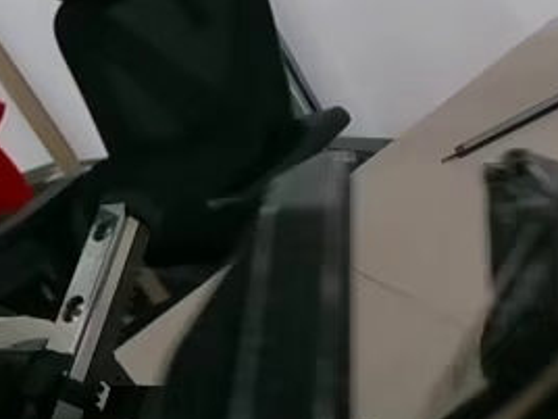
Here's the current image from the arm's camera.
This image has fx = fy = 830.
Question: The spot at pixel (554, 59) nearer to the lens than the spot at pixel (105, 351)? Format: JSON
Answer: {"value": false}

Question: Need depth of the spot at pixel (125, 263) from the camera. (in cm) Format: JSON
Answer: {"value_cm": 20.4}

Question: Identify the one closer to the camera: the spot at pixel (107, 405) or the spot at pixel (504, 411). Format: JSON
Answer: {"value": "spot at pixel (504, 411)"}

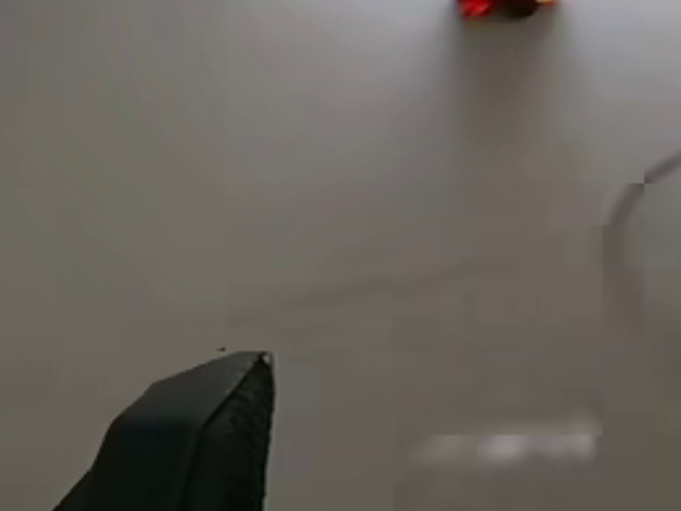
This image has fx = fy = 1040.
Question: The spot at pixel (247, 399) nearer to the lens than the spot at pixel (441, 116)? Format: JSON
Answer: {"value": true}

Question: Need depth of the spot at pixel (475, 19) from the camera. (in cm) Format: JSON
Answer: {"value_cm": 48.1}

Question: Identify the one closer to the camera: the spot at pixel (611, 24) or the spot at pixel (218, 428). Format: JSON
Answer: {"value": "spot at pixel (218, 428)"}

